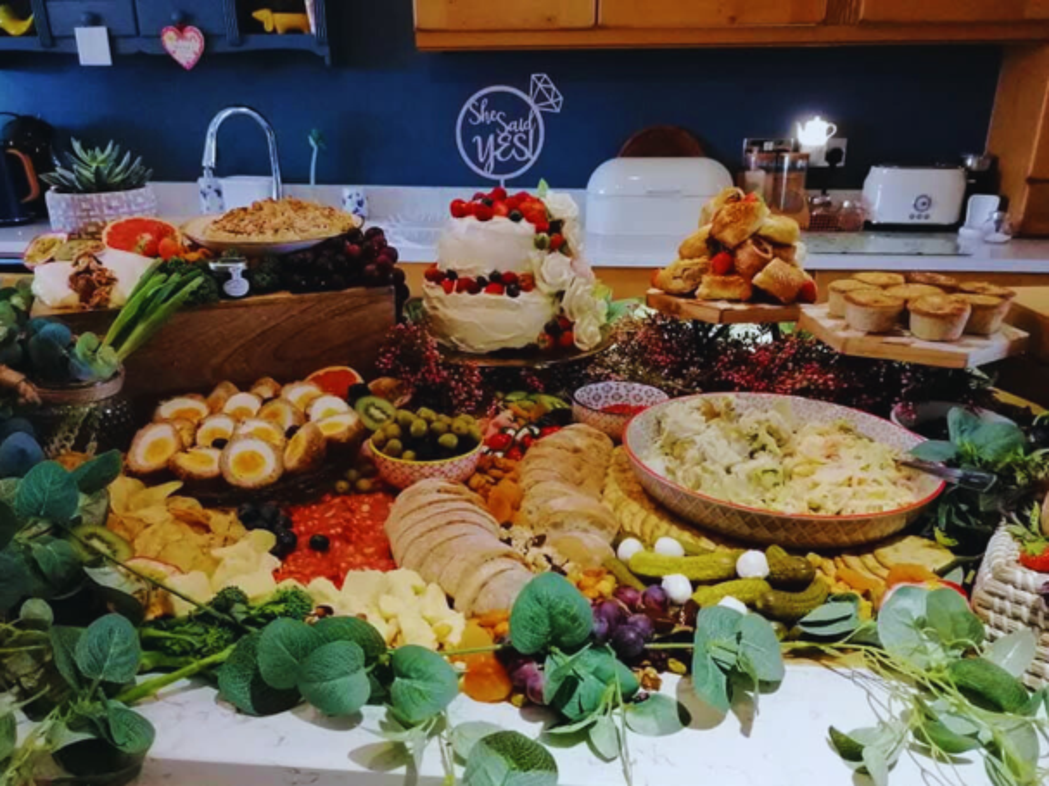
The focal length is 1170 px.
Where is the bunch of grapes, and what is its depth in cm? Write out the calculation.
Position in the image: (346, 265)
Edge pixels: (284, 268), (396, 261)
Size in the image = sqrt((396 - 284)^2 + (268 - 261)^2) = 112 px
True size ≈ 14.9 cm
Distance from the camera = focal length * true size / size in the image = 1170 * 14.9 / 112 = 155.7 cm
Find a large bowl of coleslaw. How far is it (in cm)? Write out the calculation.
Position in the image: (780, 470)
Edge pixels: (624, 443), (939, 491)
Size in the image = sqrt((939 - 624)^2 + (491 - 443)^2) = 319 px
True size ≈ 33.8 cm
Distance from the camera = focal length * true size / size in the image = 1170 * 33.8 / 319 = 124.0 cm
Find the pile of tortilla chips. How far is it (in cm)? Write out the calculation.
Position in the image: (170, 524)
Edge pixels: (111, 501), (228, 545)
Size in the image = sqrt((228 - 111)^2 + (545 - 501)^2) = 125 px
True size ≈ 12.8 cm
Distance from the camera = focal length * true size / size in the image = 1170 * 12.8 / 125 = 119.8 cm
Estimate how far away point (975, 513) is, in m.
1.182
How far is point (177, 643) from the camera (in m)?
1.032
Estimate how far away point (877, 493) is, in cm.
119.7
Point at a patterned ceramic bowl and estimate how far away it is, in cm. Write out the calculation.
Position in the image: (766, 519)
Edge pixels: (631, 463), (939, 494)
Size in the image = sqrt((939 - 631)^2 + (494 - 463)^2) = 310 px
True size ≈ 31.2 cm
Distance from the camera = focal length * true size / size in the image = 1170 * 31.2 / 310 = 117.8 cm
